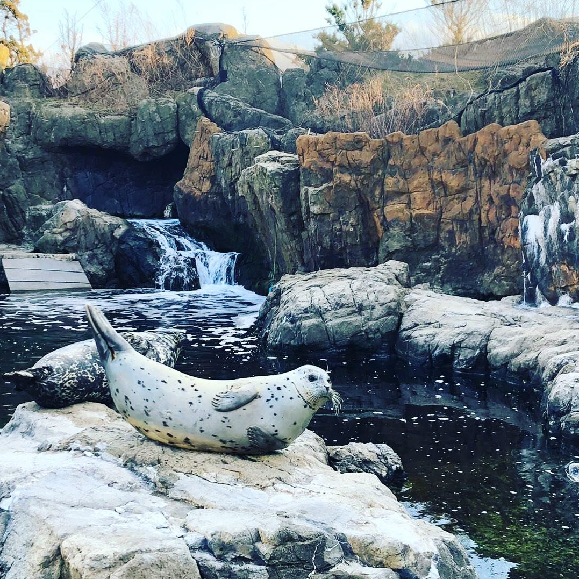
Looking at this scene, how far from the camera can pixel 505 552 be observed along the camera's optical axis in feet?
15.7

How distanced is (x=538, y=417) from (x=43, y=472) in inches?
201

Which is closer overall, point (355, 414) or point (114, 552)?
point (114, 552)

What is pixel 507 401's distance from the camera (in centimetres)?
837

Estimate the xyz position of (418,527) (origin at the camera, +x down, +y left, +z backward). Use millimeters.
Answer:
(1187, -644, -3998)

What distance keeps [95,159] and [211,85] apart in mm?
4100

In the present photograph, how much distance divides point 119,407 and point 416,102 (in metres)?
14.3

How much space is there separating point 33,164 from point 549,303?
15717mm

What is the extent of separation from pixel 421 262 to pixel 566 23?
4.85m

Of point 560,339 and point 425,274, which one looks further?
point 425,274

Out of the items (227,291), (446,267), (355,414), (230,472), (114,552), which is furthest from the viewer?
(227,291)

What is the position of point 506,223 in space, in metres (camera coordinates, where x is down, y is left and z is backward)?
(-1.11, -3.66, -13.49)

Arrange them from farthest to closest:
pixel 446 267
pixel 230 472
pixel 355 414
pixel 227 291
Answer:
pixel 227 291, pixel 446 267, pixel 355 414, pixel 230 472

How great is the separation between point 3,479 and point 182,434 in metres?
0.97

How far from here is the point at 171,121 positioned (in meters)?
22.0

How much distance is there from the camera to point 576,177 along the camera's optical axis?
37.7 feet

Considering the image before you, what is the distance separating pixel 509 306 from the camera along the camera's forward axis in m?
11.3

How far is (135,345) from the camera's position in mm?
6418

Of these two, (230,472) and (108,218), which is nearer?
(230,472)

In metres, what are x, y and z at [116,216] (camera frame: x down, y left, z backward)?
(-1.92, 4.57, -21.05)

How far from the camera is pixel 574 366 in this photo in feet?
25.6

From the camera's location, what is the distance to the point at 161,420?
4.51 m

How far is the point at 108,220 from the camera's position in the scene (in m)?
18.7
